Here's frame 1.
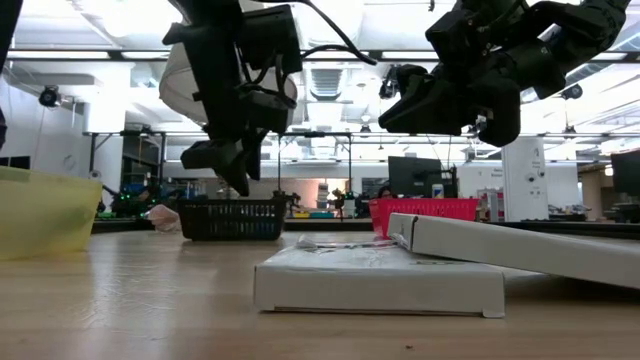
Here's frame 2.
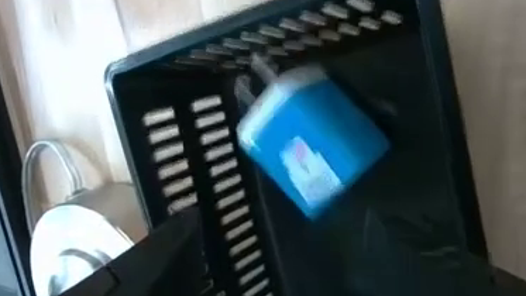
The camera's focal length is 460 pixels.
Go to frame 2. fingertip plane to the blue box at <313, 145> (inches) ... 1.5
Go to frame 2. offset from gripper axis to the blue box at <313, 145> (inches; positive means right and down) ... (0.5, -0.3)
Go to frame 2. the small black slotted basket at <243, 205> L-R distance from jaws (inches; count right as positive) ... -0.4
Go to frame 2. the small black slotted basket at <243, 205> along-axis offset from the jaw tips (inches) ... 3.1
